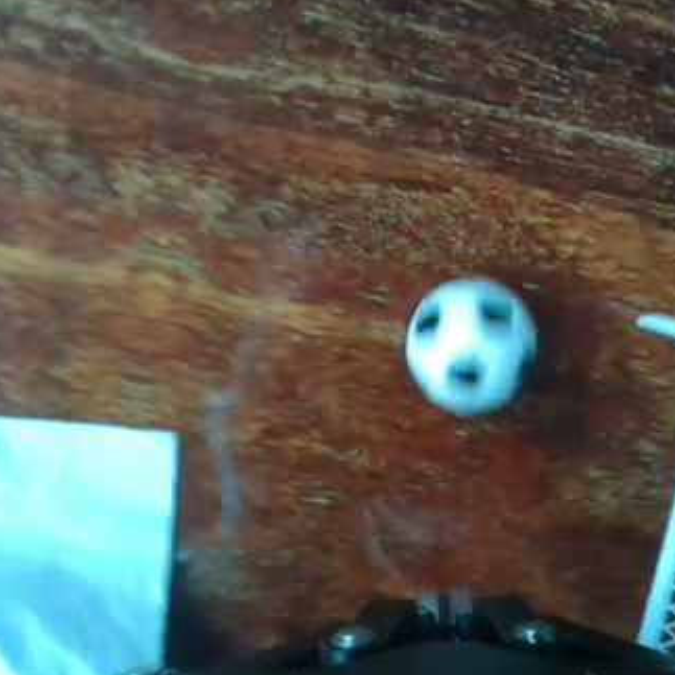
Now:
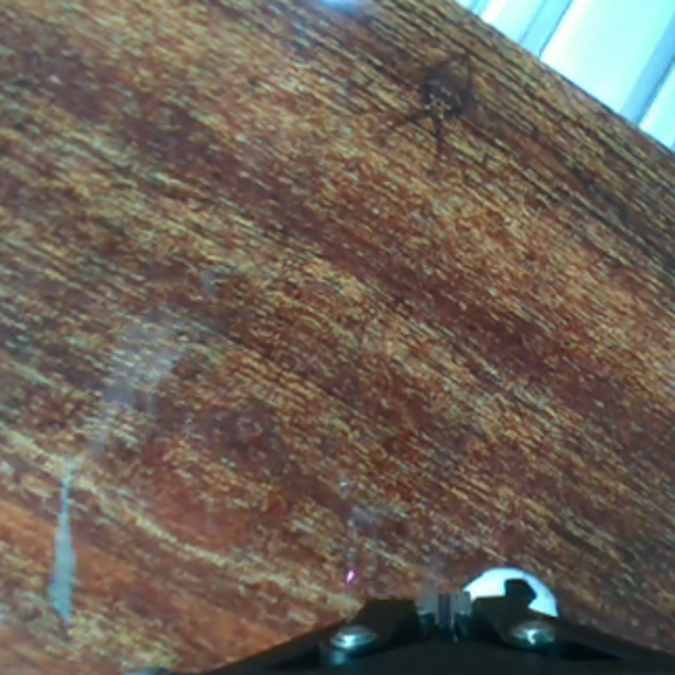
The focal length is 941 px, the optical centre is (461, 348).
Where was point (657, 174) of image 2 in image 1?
out of view
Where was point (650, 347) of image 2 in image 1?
out of view
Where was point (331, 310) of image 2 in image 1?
out of view
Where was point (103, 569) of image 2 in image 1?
[124, 111]
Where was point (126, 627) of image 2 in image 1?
[170, 168]
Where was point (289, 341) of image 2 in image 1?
out of view
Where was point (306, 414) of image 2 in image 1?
out of view
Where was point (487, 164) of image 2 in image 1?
out of view
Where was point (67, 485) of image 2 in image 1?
[54, 29]
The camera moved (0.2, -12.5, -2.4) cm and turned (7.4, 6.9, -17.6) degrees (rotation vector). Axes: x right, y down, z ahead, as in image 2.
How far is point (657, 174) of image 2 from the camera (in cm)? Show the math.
Same point in image 1: out of view, so can't triangulate
Depth by eye ≈ 31.0 cm
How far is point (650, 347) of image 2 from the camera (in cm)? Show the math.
Same point in image 1: out of view, so can't triangulate
Depth by eye ≈ 31.3 cm
